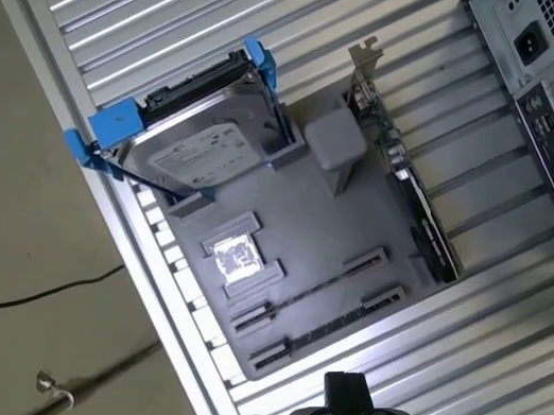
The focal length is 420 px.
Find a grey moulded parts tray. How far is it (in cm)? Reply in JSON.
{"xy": [301, 255], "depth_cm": 37.1}
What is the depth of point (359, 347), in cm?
38.2
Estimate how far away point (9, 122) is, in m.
1.168
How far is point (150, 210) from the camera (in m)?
0.383
